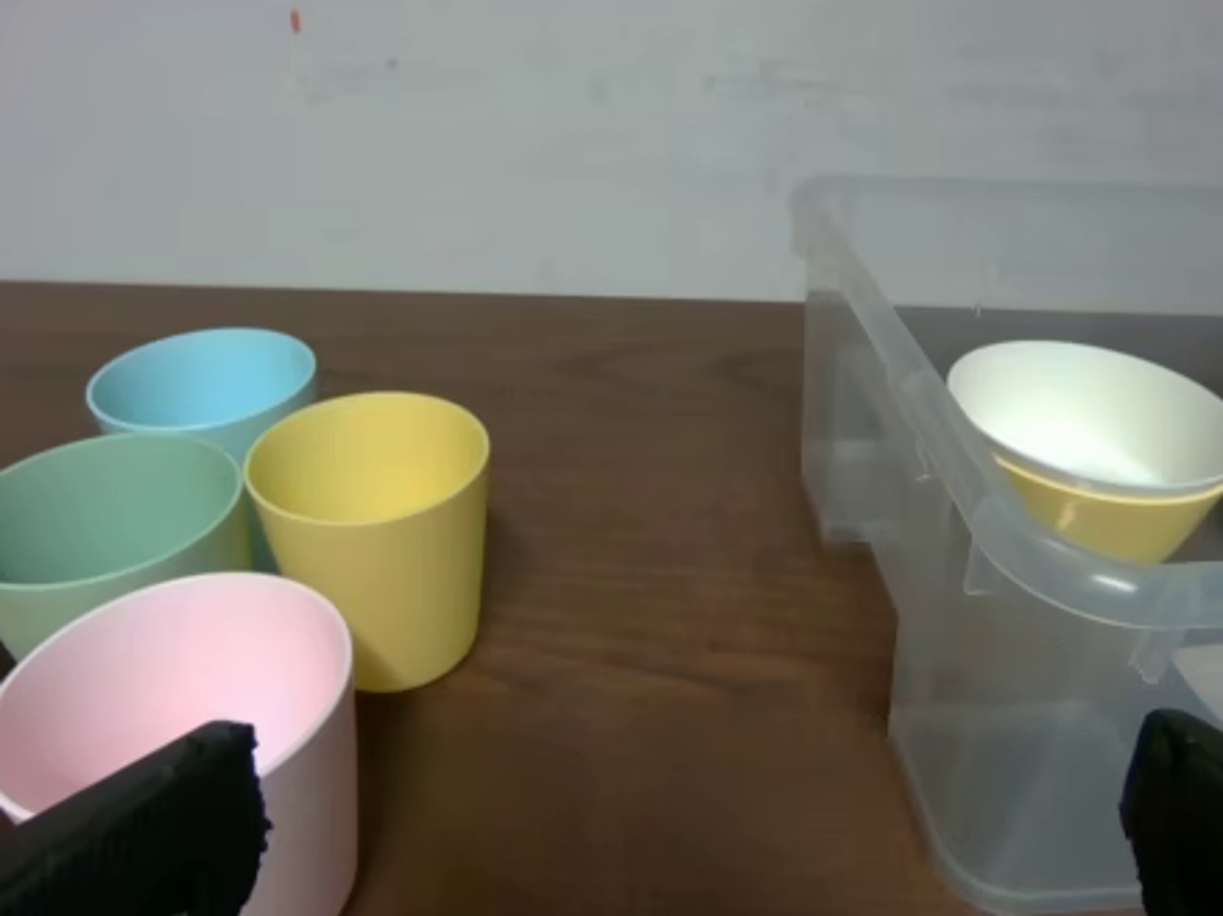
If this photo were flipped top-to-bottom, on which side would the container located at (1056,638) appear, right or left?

right

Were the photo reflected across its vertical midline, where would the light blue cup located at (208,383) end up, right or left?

right

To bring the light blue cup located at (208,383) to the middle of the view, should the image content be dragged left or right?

right

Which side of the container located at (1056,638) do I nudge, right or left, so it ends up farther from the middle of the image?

left

